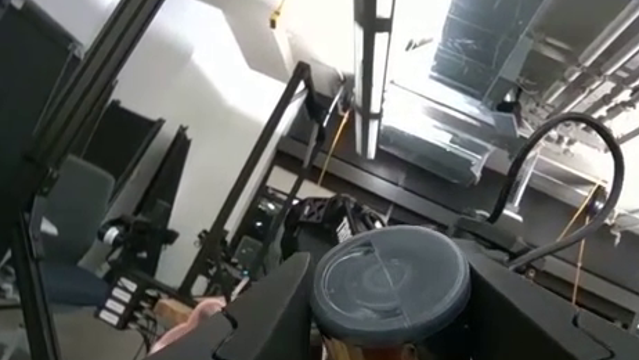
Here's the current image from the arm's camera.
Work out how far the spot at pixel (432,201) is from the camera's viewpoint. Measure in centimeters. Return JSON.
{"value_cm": 475.0}
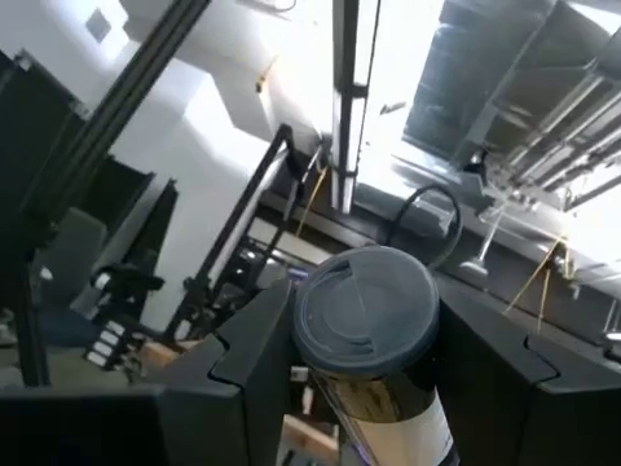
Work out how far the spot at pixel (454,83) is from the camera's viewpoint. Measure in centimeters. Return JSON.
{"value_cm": 224.9}
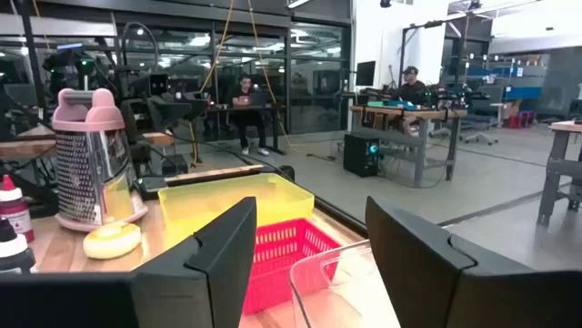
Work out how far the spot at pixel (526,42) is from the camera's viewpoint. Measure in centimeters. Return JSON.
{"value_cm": 485.7}
